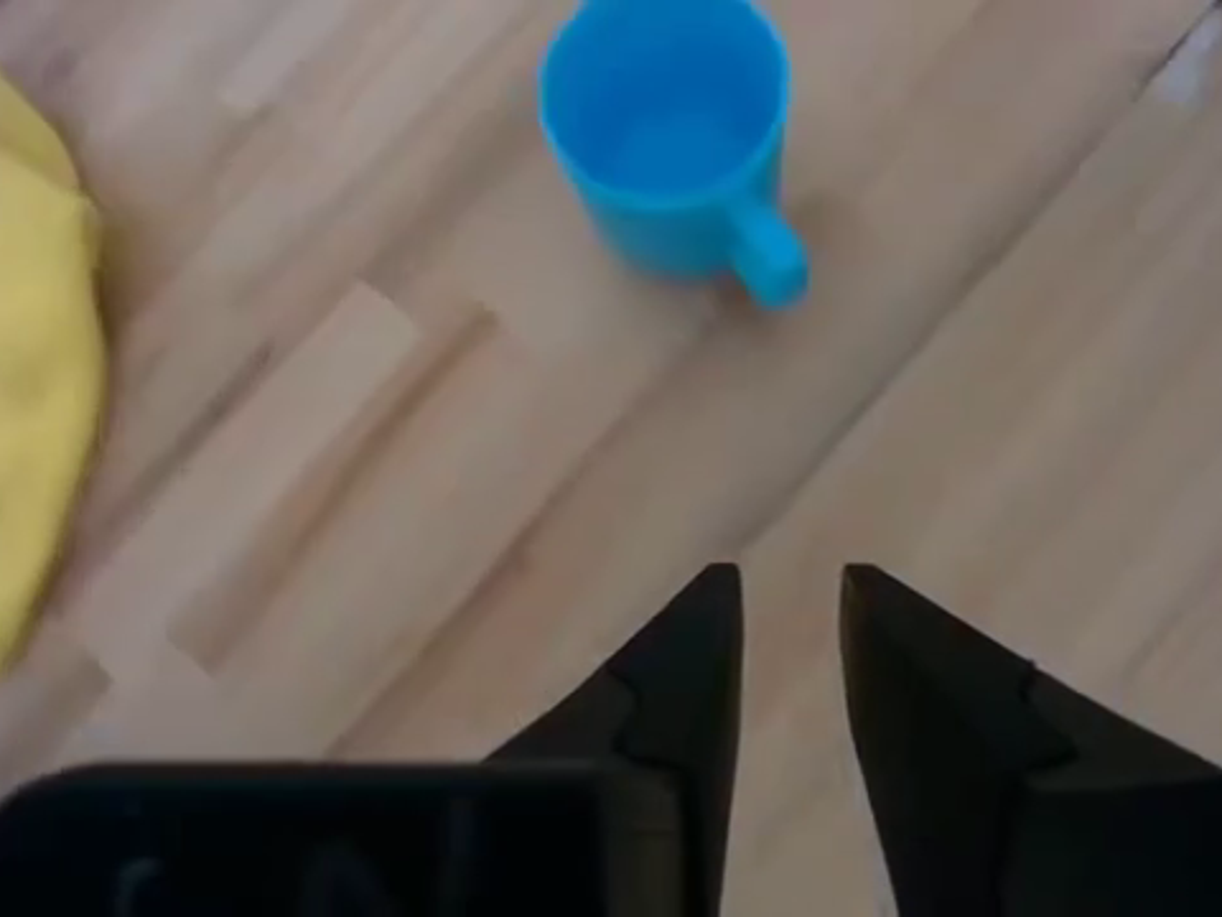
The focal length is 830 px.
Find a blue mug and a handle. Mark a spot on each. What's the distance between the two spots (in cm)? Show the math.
Blue mug: at (668, 67), depth: about 32.8 cm
Handle: at (770, 253), depth: about 28.5 cm
Gap in the image plane: about 9.3 cm
Depth gap = 32.8 - 28.5 = 4.3 cm
Straight-line distance = sqrt(gap in the image plane^2 + depth gap^2) = sqrt(9.3^2 + 4.3^2) = 10.2 cm
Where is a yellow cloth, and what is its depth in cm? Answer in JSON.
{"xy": [1, 345], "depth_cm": 35.2}
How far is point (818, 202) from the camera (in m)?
0.368
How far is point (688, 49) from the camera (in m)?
0.316
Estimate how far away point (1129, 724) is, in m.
0.064
